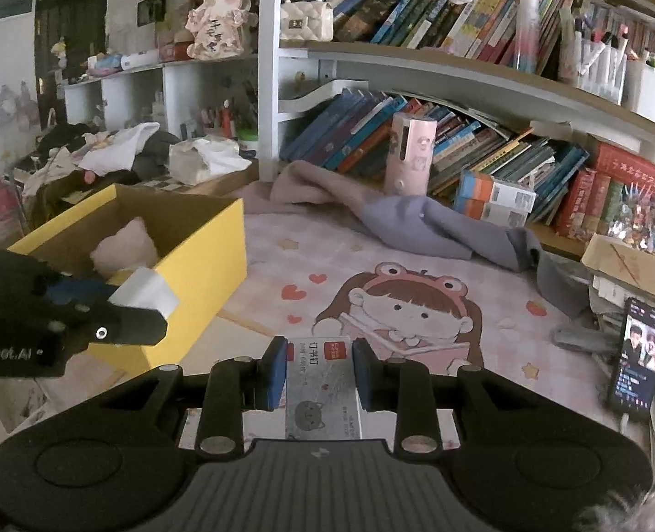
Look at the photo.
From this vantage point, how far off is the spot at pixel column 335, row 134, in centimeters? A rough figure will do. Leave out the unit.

72

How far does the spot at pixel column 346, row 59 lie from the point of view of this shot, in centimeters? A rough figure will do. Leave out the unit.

66

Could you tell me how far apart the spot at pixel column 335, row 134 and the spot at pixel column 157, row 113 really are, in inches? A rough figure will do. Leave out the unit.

26

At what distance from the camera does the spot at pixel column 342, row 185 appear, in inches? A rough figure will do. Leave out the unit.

24

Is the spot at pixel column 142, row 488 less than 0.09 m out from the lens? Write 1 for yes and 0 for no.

1

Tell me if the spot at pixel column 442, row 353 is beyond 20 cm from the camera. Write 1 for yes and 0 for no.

1

